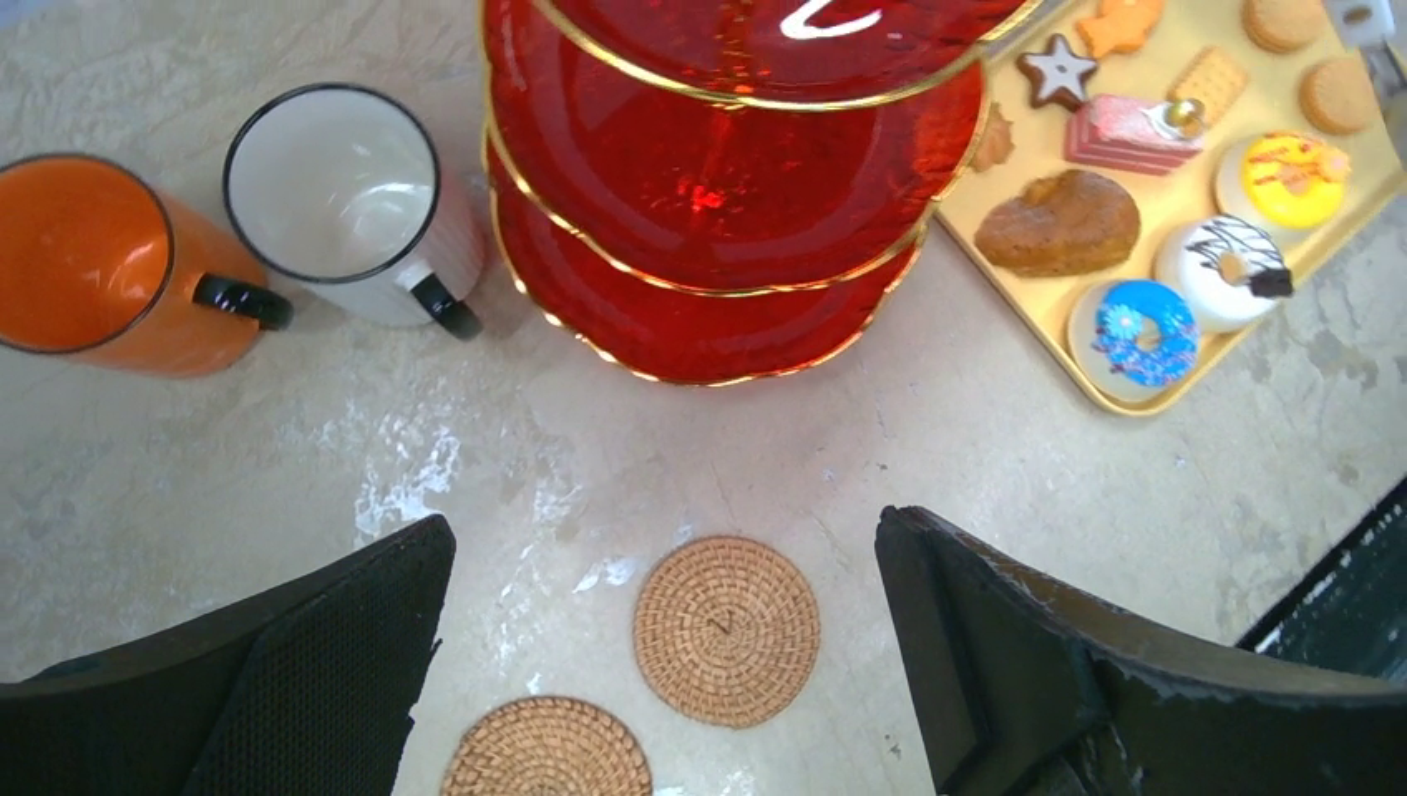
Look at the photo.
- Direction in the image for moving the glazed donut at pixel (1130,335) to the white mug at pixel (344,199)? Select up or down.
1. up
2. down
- 1.
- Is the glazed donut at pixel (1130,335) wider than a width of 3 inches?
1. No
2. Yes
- 1.
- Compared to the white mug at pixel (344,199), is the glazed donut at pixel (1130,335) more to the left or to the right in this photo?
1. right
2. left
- 1.
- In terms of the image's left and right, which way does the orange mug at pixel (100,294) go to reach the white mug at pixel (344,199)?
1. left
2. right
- 2.
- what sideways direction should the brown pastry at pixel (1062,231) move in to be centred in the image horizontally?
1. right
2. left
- 2.
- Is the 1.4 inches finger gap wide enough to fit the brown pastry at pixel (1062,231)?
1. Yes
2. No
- 2.
